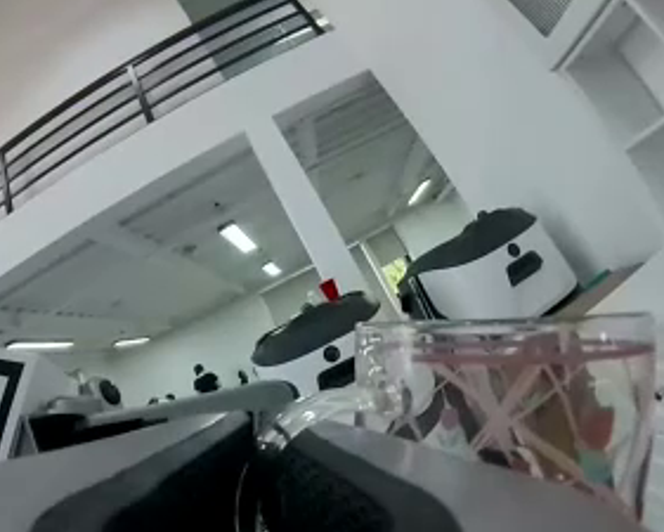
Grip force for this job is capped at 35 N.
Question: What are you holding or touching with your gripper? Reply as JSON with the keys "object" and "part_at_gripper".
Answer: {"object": "clear glass cup", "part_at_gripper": "handle"}

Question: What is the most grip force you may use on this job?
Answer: 35 N

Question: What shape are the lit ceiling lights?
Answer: They are long, narrow rectangles.

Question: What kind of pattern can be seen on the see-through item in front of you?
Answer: It has pale pinkish lines that cross each other.

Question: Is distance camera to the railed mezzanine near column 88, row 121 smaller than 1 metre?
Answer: no

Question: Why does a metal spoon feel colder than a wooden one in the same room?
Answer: Metal conducts heat away from your hand faster than wood does.

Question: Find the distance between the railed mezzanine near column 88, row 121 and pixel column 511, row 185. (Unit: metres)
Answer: around 3.04 metres

